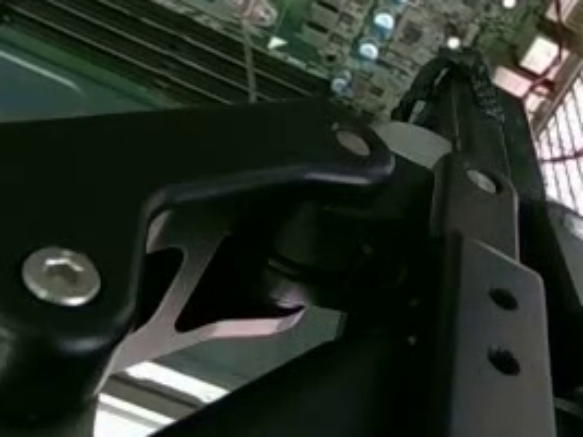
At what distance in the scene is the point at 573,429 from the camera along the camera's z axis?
9.0cm

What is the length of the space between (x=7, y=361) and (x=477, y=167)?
0.074 metres

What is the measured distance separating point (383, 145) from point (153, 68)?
277 mm

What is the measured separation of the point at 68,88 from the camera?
38.1cm

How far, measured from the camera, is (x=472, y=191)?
4.64 inches

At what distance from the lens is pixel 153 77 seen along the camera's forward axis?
1.257 feet

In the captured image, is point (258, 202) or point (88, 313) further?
point (258, 202)

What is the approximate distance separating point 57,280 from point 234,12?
0.295 metres

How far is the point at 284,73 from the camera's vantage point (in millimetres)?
374

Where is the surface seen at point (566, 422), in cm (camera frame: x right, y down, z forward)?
(2.9, 2.2, 9.1)

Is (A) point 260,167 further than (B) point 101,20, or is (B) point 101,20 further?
(B) point 101,20

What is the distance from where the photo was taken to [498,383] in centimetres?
8.0

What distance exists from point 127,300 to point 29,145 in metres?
0.022

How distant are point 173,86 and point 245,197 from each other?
0.291 metres

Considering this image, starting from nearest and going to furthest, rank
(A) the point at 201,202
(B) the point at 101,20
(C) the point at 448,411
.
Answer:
(C) the point at 448,411 → (A) the point at 201,202 → (B) the point at 101,20

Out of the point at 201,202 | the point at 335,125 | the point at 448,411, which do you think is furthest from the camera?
the point at 335,125

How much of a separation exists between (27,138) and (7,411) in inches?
1.14

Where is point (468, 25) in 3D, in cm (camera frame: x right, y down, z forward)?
(7.3, -8.0, 34.9)

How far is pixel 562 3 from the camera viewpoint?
322 millimetres

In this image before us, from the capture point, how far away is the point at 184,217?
0.315 feet

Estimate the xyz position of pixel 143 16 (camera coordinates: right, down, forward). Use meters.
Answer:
(-0.061, -0.084, 0.367)

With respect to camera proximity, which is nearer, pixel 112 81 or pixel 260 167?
pixel 260 167

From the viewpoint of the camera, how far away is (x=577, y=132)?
0.280m
